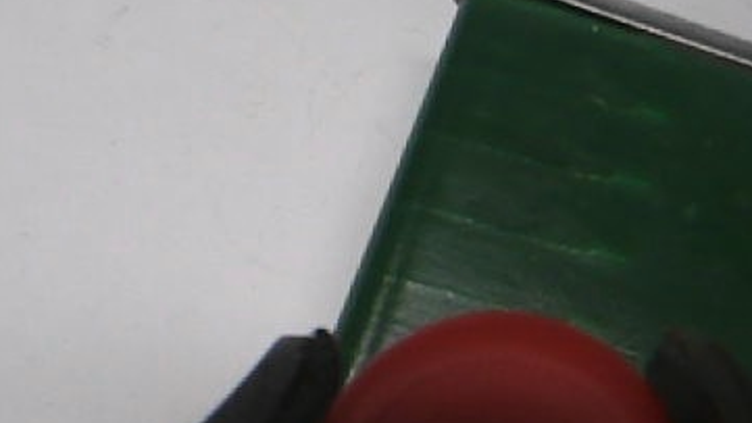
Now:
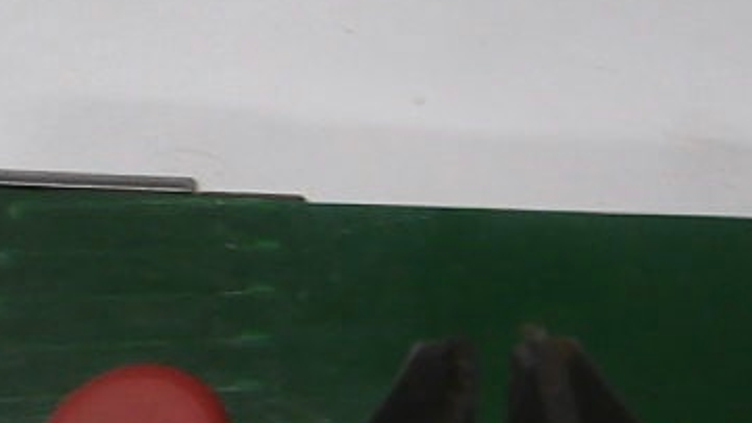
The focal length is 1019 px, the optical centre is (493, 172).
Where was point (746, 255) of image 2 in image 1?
out of view
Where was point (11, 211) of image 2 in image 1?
[583, 51]
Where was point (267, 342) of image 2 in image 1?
out of view
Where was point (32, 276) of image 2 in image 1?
[599, 160]
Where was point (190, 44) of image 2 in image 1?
out of view
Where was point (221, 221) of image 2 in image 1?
out of view
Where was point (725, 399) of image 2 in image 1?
out of view
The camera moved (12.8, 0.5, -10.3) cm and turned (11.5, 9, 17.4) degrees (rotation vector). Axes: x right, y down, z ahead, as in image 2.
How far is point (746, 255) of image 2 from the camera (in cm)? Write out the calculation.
In image 1: out of view, so can't triangulate
Depth ≈ 33.0 cm
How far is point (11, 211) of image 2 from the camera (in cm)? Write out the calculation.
In image 1: (583, 51)
Lens distortion: small
Corrected for the turn = (583, 51) rotated by (-11.5, -9, -17.4) degrees = (415, 257)
Shift in x = 415 − 11 = 404 px
Pixels from centre = 415 − 493 = -78 px
Depth = (focal length × move right − pixels from centre × move ahead) / shift = (1019 × 12.8 − (-78) × (-10.3)) / 404 = (13043.2 − 803.4) / 404 = 12239.8 / 404 = 30.3 cm
